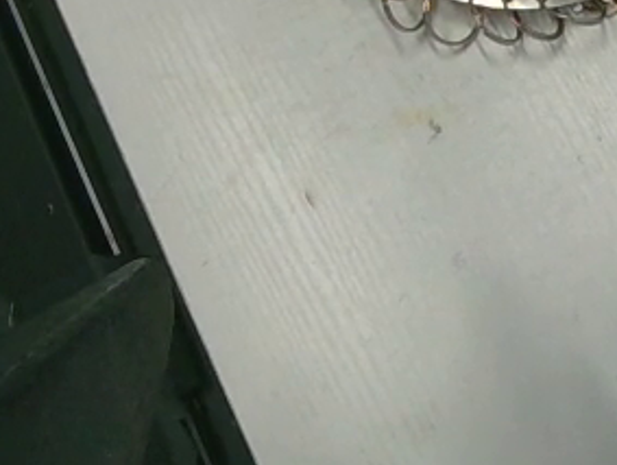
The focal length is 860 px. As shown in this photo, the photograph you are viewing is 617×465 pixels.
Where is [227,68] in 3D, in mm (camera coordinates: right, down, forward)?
(-29, -60, 317)

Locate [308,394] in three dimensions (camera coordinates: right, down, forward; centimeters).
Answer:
(0.1, 5.4, 29.8)

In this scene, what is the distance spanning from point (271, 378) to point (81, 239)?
0.090m

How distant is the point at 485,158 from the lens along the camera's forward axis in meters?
0.285

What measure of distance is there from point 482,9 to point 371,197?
0.076 meters

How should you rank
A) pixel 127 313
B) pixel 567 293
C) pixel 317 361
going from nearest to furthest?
pixel 127 313
pixel 567 293
pixel 317 361

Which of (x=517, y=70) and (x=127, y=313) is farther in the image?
(x=517, y=70)

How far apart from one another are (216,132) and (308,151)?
0.118 feet

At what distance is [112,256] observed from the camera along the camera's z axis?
0.328 meters

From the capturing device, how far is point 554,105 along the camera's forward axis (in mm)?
280

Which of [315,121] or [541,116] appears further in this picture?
[315,121]

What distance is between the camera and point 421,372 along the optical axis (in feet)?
0.939

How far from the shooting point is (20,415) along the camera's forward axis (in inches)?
3.93

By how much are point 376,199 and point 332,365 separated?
58mm

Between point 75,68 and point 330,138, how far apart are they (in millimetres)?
108

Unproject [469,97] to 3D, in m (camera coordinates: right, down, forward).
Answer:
(0.055, -0.046, 0.289)

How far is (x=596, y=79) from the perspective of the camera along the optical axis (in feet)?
0.906

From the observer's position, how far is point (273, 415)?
30.0cm

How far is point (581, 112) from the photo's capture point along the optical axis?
277 millimetres

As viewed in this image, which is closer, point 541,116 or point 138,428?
point 138,428

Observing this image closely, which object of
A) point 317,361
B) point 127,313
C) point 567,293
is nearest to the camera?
point 127,313

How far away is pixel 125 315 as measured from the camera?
132 millimetres
